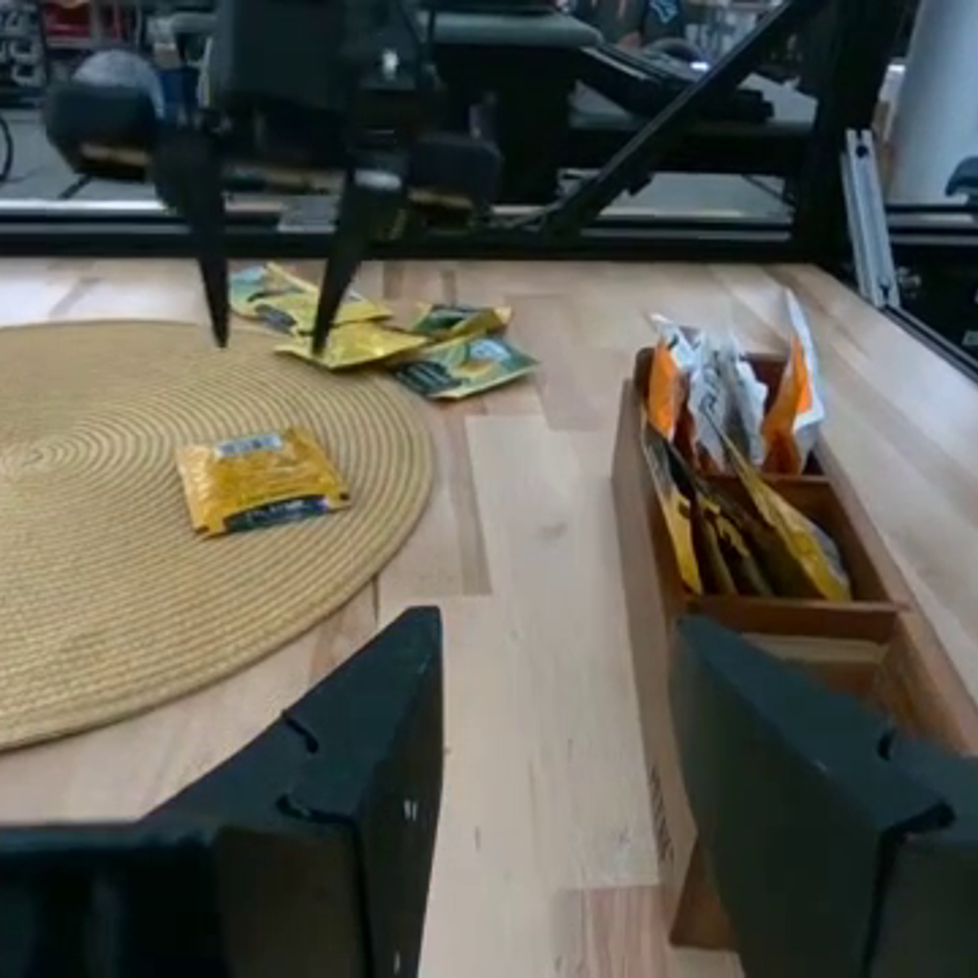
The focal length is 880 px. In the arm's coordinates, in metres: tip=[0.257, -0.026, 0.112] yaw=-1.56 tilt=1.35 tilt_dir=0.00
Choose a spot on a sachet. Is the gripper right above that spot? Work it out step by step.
Sachet: pixel (259, 482)
Going straight down, the gripper lands: below the picture
Offset right in the picture ≈ -0.091 m
Offset up in the picture ≈ 0.190 m
Picture right, in the arm's axes = (cos(yaw), sin(yaw)) = (cos(-1.56), sin(-1.56)) = (0.011, -1.000)
Picture up, in the arm's axes = (-sin(yaw), cos(yaw)) = (1.000, 0.011)
Move = offset right × picture right + offset up × picture up = -0.091 × (0.011, -1.000) + 0.190 × (1.000, 0.011) = (0.189, 0.093) m
Target = tip + move = (0.257, -0.026) + (0.189, 0.093) = (0.446, 0.067) m
Distance to move = √(0.189² + 0.093²) = 0.211 m
Lined up (within 0.02 m)? 0.211 ≥ 0.02, so no
